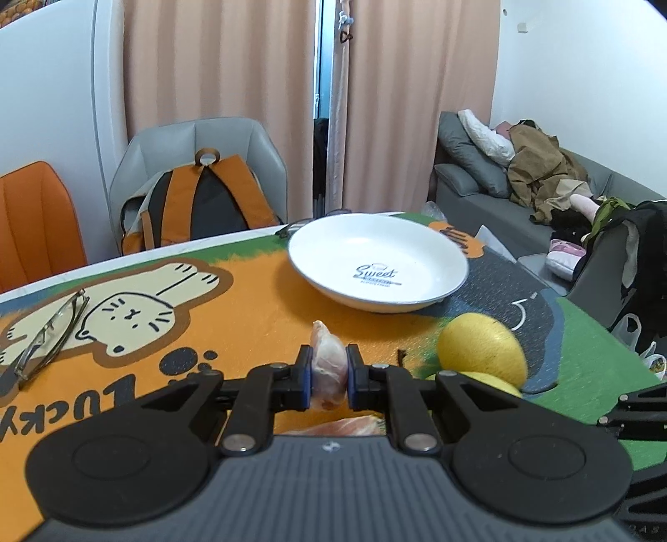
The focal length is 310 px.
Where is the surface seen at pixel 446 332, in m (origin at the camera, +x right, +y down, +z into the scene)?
(0.090, 0.042, 0.227)

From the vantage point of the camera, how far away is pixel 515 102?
6.292 feet

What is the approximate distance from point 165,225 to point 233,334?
429 millimetres

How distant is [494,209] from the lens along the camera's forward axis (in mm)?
1644

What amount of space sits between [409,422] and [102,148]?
1.050 metres

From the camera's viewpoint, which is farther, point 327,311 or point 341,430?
point 327,311

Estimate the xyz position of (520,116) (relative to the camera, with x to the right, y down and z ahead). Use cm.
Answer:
(155.5, -132.5, 193.7)

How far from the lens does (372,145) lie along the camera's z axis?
164.7 centimetres

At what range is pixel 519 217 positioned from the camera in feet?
5.084

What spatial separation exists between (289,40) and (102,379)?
155.3 cm

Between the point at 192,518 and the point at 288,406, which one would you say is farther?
the point at 288,406

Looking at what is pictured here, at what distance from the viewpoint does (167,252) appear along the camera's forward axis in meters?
0.404

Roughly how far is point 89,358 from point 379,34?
1.810 m

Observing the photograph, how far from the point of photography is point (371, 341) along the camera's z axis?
278 millimetres

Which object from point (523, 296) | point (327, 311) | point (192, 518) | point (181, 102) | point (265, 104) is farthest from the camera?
point (265, 104)

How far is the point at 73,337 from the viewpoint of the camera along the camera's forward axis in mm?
244

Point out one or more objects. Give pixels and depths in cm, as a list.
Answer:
- backpack (200, 200): 63.2 cm
- white plate (334, 250): 38.8 cm
- colourful cartoon mat (250, 300): 32.0 cm

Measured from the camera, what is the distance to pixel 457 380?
90 mm
